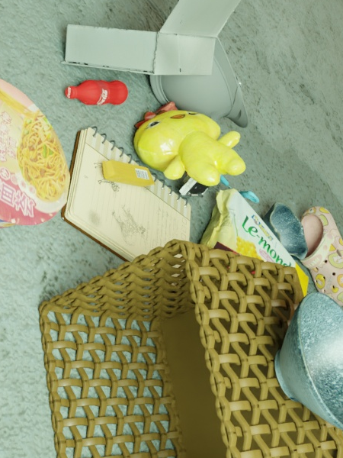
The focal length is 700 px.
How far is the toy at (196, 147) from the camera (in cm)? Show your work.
Endpoints: (133, 141), (244, 162)
True size ≈ 16.6 cm
Size in pixels = √((244 - 133)² + (162 - 141)²) = 113 px
Depth = focal length · true size / size in pixels = 700 · 16.6 / 113 = 102.8 cm
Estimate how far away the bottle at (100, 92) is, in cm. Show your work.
Endpoints: (64, 92), (128, 92)
True size ≈ 9.3 cm
Size in pixels = 128 - 64 = 64 px
Depth = focal length · true size / size in pixels = 700 · 9.3 / 64 = 101.7 cm
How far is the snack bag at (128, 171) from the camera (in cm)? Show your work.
Endpoints: (102, 168), (153, 178)
True size ≈ 7.2 cm
Size in pixels = √((153 - 102)² + (178 - 168)²) = 52 px
Depth = focal length · true size / size in pixels = 700 · 7.2 / 52 = 96.9 cm
